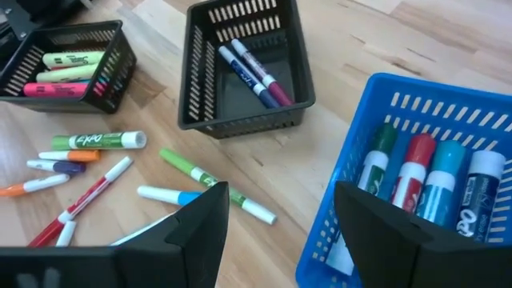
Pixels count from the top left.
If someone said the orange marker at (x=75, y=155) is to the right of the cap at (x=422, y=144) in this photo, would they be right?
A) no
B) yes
A

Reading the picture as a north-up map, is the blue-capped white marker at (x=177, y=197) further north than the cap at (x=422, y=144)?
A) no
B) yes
A

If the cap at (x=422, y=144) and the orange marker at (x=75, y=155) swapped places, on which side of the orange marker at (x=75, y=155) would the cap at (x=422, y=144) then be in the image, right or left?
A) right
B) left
B

